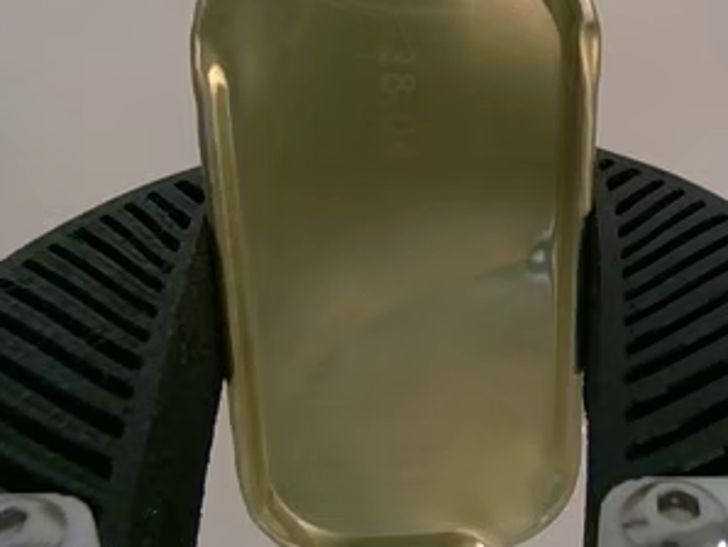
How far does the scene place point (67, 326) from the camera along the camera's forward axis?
0.342 ft

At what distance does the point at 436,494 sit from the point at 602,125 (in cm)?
30.5

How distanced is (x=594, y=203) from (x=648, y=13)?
36.9 cm

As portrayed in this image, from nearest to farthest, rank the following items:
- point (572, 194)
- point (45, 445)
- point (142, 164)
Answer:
1. point (45, 445)
2. point (572, 194)
3. point (142, 164)

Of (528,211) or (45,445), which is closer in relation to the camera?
(45,445)

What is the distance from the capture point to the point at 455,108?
10.9 cm

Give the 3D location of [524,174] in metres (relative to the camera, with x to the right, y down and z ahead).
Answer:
(0.019, -0.012, 0.112)

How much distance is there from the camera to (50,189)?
0.359m

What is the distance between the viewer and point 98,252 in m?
0.114

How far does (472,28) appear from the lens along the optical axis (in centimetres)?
10.5

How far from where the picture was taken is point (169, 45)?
403mm

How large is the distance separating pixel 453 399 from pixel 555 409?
0.013 metres

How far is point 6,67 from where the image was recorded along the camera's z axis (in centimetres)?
38.7

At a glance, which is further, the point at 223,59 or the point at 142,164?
the point at 142,164

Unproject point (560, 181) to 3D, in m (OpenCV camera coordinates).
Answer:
(0.024, -0.011, 0.112)

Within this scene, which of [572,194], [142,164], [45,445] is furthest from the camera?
[142,164]

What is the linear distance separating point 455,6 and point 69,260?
5.3 cm

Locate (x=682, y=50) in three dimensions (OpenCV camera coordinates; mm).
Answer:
(152, -106, 434)

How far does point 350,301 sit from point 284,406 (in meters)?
0.016

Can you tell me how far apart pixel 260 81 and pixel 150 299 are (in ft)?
0.087

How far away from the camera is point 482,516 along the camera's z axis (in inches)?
5.06

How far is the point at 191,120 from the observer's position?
15.07 inches
